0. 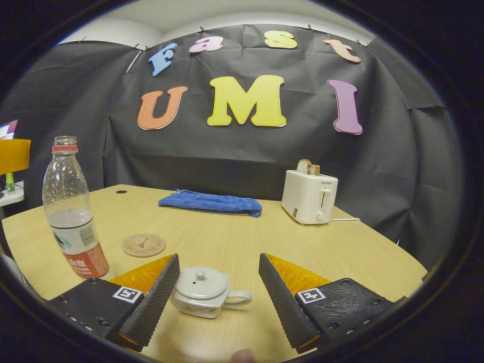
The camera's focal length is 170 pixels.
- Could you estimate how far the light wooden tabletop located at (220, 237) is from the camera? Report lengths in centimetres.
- 35 cm.
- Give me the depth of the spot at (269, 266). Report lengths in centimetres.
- 12 cm.
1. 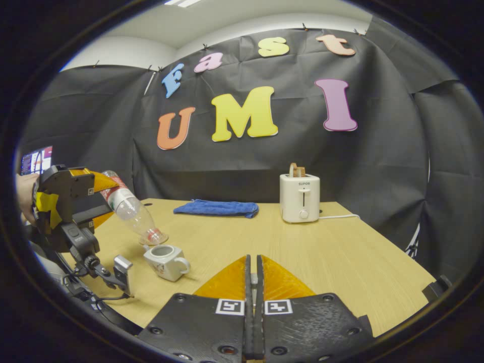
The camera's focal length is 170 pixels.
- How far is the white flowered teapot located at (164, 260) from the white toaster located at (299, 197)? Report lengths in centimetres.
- 42 cm.
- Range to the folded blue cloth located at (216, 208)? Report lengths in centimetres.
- 66 cm.
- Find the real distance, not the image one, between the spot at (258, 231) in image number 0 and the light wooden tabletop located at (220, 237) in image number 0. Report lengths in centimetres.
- 11 cm.
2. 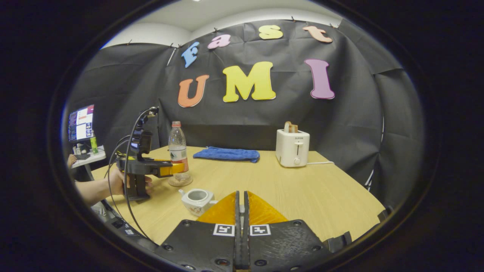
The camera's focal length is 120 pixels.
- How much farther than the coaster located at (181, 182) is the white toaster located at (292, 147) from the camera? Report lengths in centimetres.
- 12 cm.
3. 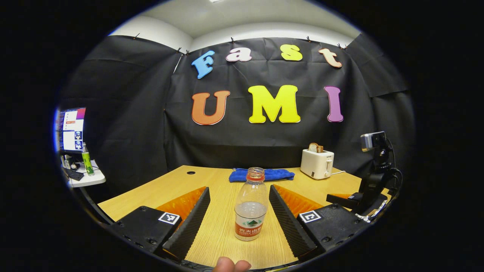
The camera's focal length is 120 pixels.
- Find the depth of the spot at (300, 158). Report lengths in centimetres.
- 71 cm.
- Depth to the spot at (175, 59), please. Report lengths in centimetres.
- 84 cm.
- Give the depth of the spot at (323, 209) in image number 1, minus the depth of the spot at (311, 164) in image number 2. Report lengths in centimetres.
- 10 cm.
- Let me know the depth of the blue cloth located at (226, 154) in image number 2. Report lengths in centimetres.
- 65 cm.
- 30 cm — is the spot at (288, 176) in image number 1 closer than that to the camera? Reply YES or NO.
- NO.
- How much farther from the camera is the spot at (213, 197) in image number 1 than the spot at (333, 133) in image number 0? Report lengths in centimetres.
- 28 cm.
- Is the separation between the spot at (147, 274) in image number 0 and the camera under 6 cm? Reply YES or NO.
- NO.
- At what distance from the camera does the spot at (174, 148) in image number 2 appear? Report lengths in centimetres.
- 34 cm.
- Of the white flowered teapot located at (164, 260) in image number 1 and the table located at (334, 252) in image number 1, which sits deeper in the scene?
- The table.
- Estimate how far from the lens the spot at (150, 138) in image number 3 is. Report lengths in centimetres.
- 69 cm.
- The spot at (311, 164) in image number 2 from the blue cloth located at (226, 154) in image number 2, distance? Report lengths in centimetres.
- 45 cm.
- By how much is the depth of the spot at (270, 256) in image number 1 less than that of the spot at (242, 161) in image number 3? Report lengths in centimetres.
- 43 cm.
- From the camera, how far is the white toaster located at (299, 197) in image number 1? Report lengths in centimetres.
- 48 cm.
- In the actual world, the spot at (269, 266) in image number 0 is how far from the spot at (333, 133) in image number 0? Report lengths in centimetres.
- 68 cm.
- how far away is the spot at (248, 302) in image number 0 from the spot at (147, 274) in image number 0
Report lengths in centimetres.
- 11 cm.
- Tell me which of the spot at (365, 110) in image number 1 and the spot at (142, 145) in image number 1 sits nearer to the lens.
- The spot at (365, 110) in image number 1.
